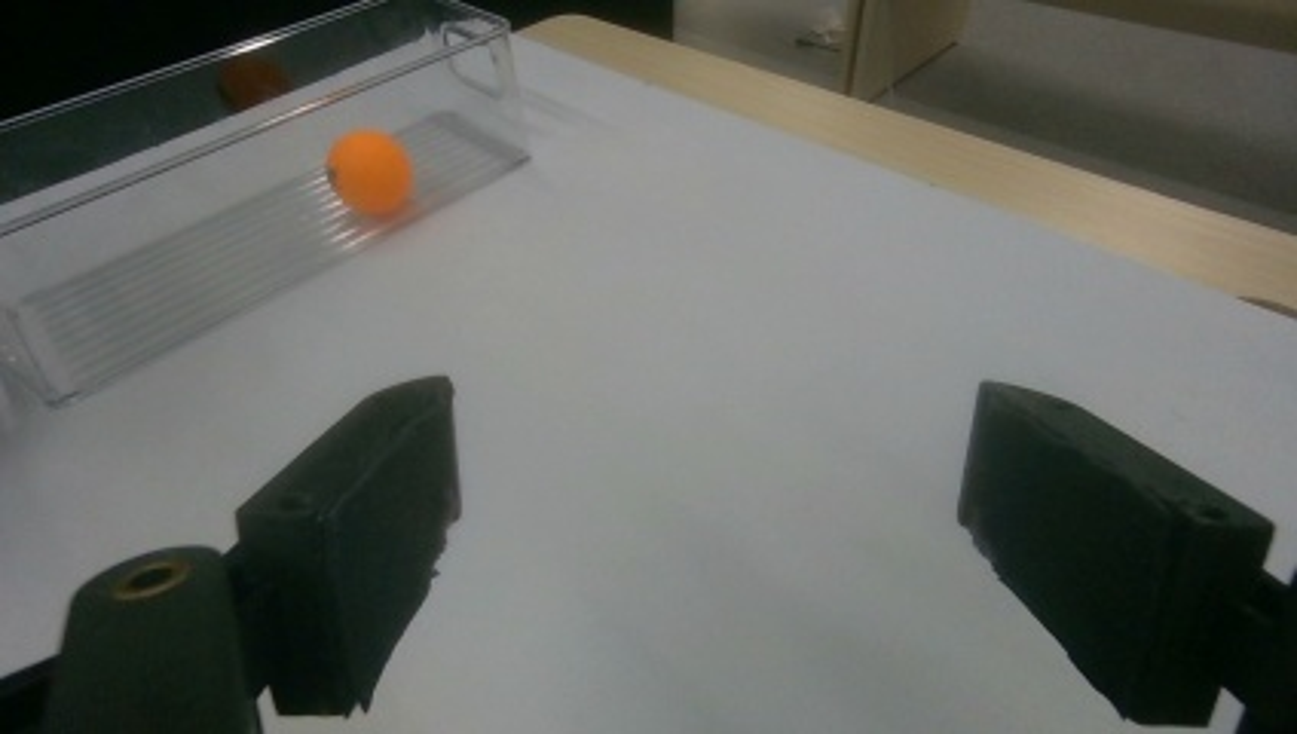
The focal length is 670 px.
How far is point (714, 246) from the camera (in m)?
0.316
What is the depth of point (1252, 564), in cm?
6.3
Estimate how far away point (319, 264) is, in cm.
32.4
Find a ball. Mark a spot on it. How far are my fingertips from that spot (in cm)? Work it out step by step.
Where the fingertips would meet: at (699, 405), depth ≈ 11.2 cm
Ball: at (371, 169), depth ≈ 31.8 cm
Forward = object depth - fingertip depth = 31.8 - 11.2 = 20.6 cm
Right of the fingertips ≈ -14.1 cm
Down from the fingertips ≈ -10.1 cm
Straight-line distance = √(forward² + right² + down²) = √(20.6² + (-14.1)² + (-10.1)²) = 26.9 cm
